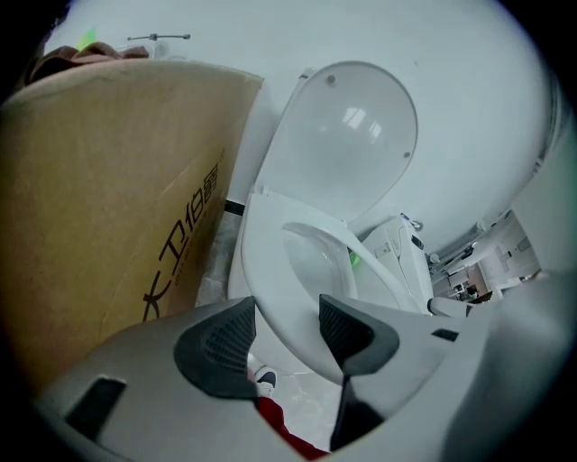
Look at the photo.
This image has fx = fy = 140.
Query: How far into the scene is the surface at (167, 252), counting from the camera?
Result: 0.162 m
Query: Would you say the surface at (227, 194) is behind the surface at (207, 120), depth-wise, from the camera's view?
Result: yes
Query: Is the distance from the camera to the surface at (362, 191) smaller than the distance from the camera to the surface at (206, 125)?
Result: no
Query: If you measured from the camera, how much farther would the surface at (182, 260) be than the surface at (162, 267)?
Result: 0.078 m
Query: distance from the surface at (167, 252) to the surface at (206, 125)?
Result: 0.195 m
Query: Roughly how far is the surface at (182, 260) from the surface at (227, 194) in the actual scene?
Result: 0.485 m
